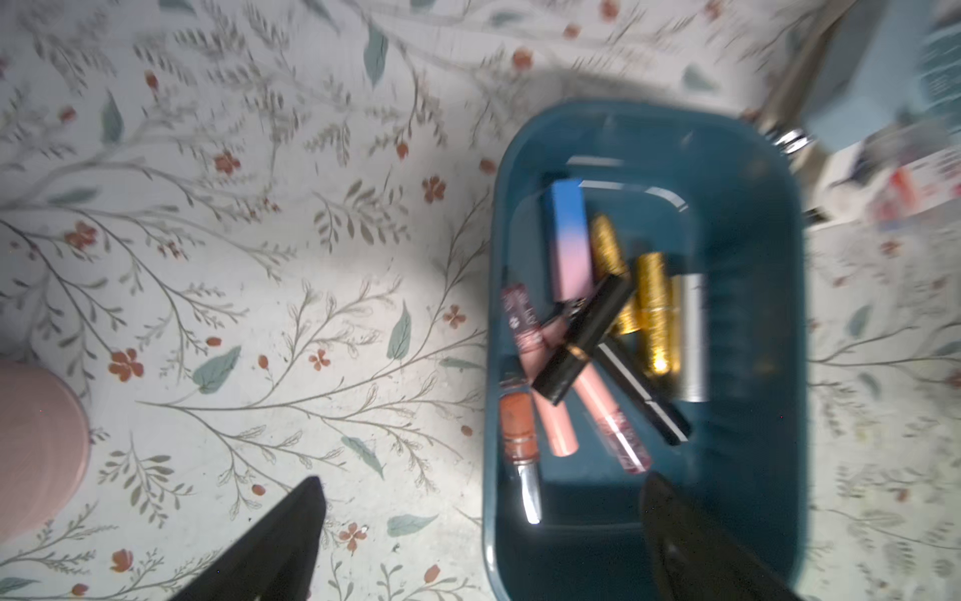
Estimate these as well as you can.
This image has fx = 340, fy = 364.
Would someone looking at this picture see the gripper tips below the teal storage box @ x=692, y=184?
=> yes
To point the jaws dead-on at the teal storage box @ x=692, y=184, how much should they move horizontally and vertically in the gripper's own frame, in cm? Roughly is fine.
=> right by 14 centimeters and up by 5 centimeters
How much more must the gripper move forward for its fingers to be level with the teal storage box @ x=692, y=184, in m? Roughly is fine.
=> approximately 0.16 meters
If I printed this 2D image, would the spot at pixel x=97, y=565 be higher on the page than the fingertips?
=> no
